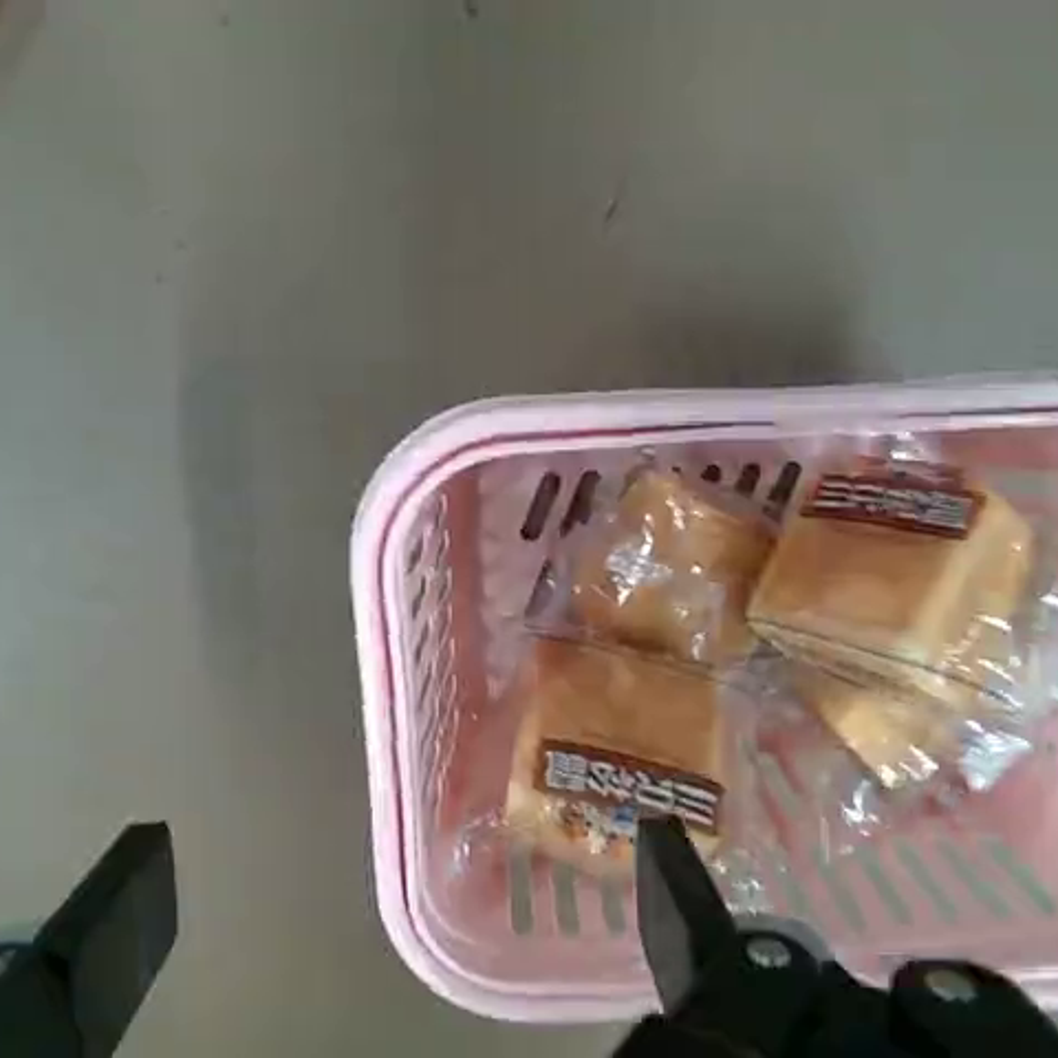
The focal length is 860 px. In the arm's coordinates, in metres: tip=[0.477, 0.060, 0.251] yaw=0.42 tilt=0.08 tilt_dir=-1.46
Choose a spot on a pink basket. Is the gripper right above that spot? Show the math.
Pink basket: at (1037, 887)
Where the gripper would land: (453, 561)
Error right in the image ≈ 0.203 m
Error up in the image ≈ -0.096 m
Image right, in the arm's axes = (cos(yaw), sin(yaw)) = (cos(0.42), sin(0.42)) = (0.913, 0.408)
Image up, in the arm's axes = (-sin(yaw), cos(yaw)) = (-0.408, 0.913)
Move = error right · image right + error up · image up = 0.203 · (0.913, 0.408) + (-0.096) · (-0.408, 0.913) = (0.225, -0.005) m
Goal = tip + move = (0.477, 0.060) + (0.225, -0.005) = (0.702, 0.055) m
Length of the move = √(0.225² + (-0.005)²) = 0.225 m
Lined up (within 0.02 m)? 0.225 ≥ 0.02, so no
